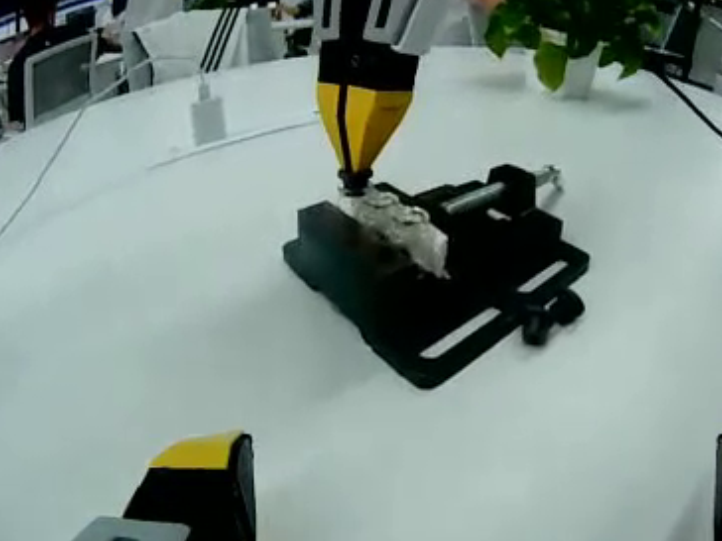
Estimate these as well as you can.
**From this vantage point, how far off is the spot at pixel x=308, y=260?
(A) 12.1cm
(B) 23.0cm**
B

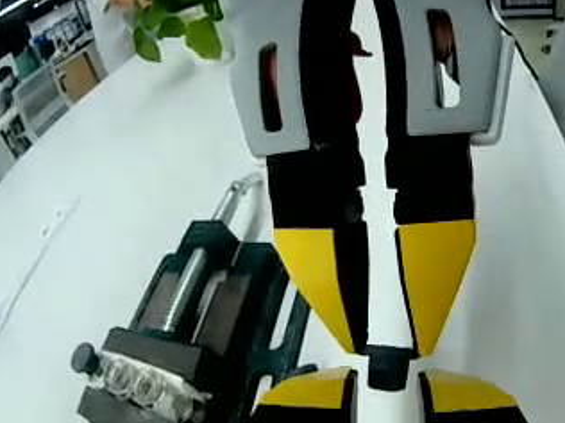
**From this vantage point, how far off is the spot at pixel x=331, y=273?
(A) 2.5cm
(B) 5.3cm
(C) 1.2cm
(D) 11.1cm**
D

